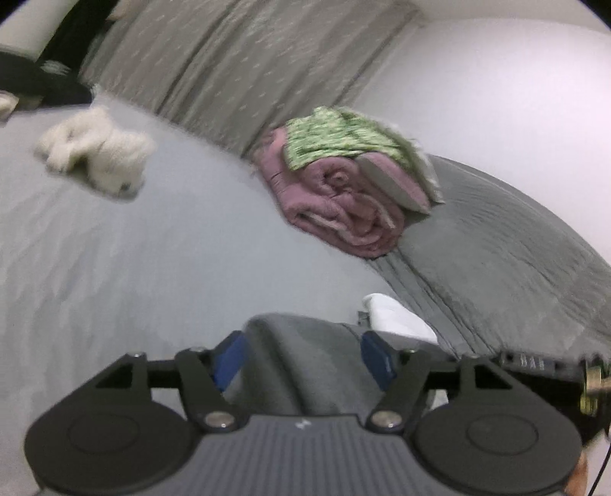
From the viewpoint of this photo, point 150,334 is 0.9 ft away.
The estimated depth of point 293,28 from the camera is 5.4 ft.
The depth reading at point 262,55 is 5.7 ft.
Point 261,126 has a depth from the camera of 6.9 ft.
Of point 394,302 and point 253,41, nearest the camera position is point 394,302.
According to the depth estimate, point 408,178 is 3.3 ft from the camera.
